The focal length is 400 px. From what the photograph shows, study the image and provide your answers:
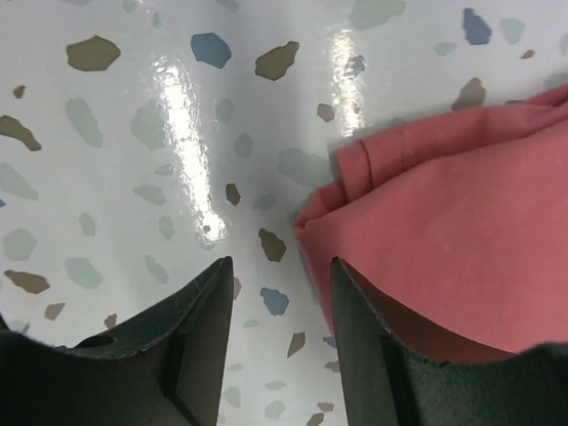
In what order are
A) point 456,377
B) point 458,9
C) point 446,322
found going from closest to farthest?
1. point 456,377
2. point 458,9
3. point 446,322

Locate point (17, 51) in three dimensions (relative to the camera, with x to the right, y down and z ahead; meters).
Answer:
(-0.102, -0.062, 0.154)

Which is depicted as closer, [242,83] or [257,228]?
[242,83]

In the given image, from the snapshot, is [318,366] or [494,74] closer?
[494,74]

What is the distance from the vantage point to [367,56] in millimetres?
160

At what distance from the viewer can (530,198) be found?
0.527 ft

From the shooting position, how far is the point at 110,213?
182 millimetres

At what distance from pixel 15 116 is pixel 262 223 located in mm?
112

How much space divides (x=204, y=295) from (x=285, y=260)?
0.310 ft

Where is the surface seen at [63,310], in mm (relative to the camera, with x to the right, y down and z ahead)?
(-112, 50, 202)

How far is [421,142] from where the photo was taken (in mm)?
163

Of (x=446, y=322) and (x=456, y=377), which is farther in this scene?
(x=446, y=322)

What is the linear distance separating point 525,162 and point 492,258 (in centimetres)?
4.3

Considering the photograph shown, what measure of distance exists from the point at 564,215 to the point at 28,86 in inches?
8.78

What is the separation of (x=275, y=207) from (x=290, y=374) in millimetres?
102

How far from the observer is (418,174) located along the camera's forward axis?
0.519 feet

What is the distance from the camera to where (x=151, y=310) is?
0.308 ft

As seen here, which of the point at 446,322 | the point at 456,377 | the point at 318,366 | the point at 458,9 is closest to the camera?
the point at 456,377

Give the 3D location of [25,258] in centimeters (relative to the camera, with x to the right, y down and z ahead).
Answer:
(-12.3, 2.2, 18.9)

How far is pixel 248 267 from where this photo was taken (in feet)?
0.645

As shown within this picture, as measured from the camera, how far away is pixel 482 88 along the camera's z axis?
0.167 metres

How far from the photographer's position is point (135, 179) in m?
0.176

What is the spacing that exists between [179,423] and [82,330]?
158mm
